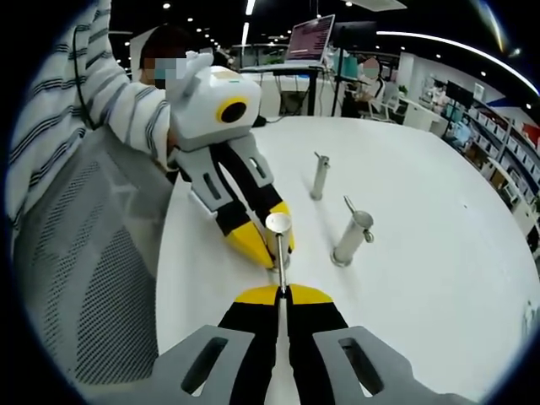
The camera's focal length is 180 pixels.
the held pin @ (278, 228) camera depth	12.9 cm
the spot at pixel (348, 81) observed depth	139.3 cm
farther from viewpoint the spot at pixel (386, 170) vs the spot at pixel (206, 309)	the spot at pixel (386, 170)
